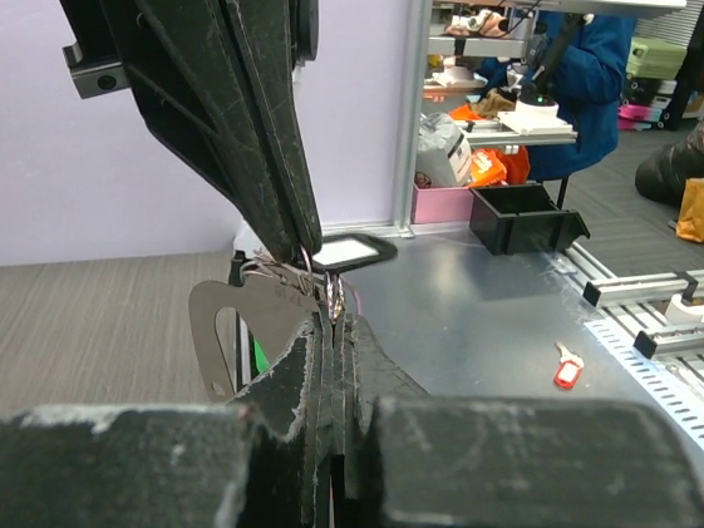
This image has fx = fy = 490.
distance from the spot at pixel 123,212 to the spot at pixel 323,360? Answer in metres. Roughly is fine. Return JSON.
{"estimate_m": 0.77}
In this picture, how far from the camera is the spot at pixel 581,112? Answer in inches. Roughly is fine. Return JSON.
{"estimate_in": 55}
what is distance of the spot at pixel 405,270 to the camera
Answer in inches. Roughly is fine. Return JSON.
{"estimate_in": 31}
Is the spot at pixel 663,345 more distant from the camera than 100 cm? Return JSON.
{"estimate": false}
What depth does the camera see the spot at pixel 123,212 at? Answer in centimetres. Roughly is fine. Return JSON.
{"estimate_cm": 78}
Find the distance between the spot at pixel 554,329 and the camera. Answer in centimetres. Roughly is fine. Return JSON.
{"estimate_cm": 67}
